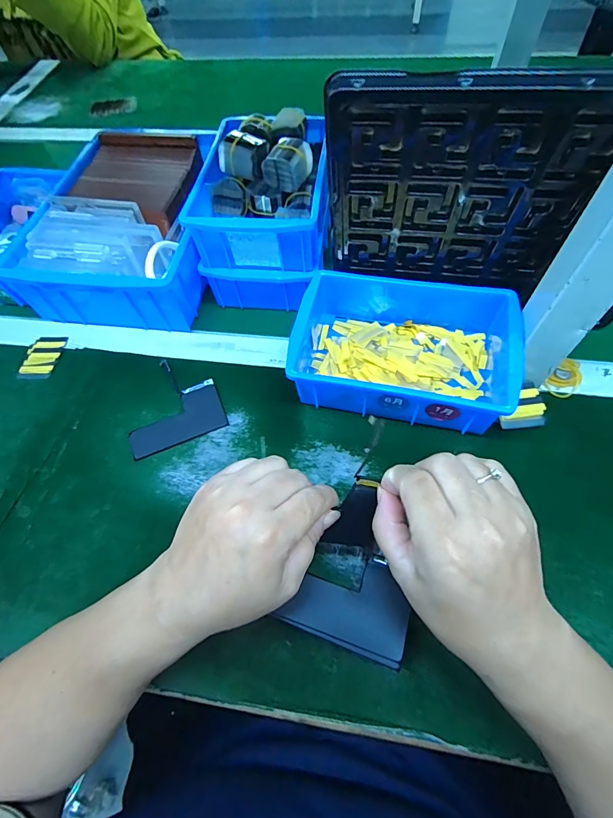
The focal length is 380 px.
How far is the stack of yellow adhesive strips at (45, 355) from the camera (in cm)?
44.2
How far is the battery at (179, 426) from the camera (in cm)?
39.3
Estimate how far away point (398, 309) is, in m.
0.348
